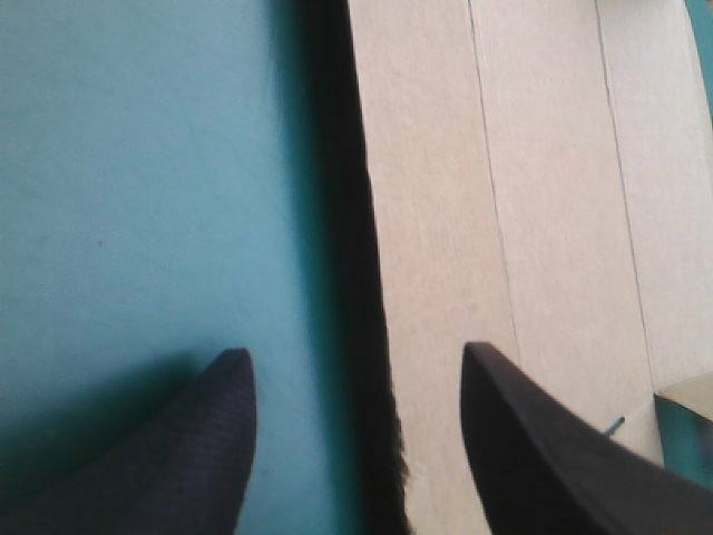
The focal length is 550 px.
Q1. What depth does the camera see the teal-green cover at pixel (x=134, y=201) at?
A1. roughly 11.7 centimetres

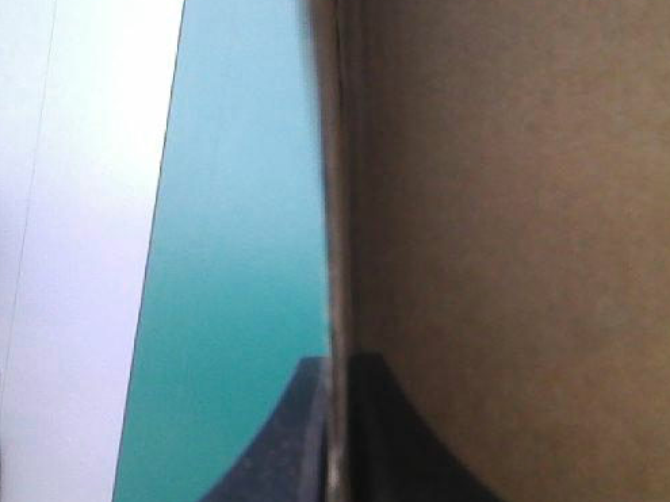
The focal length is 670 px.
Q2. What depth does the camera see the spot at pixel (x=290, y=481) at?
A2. roughly 7.9 centimetres

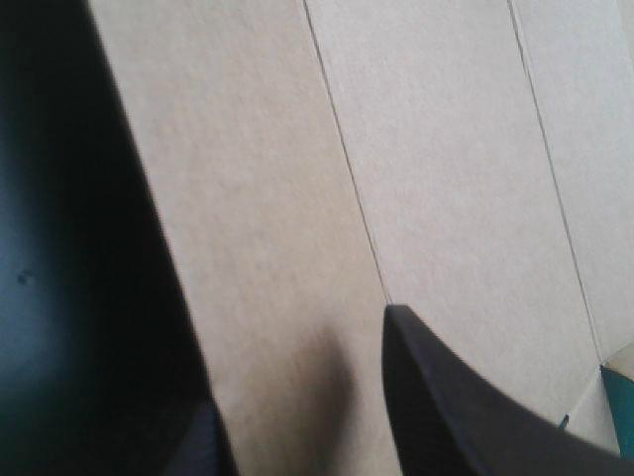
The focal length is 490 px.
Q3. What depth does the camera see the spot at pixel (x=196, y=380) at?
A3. roughly 8.4 centimetres

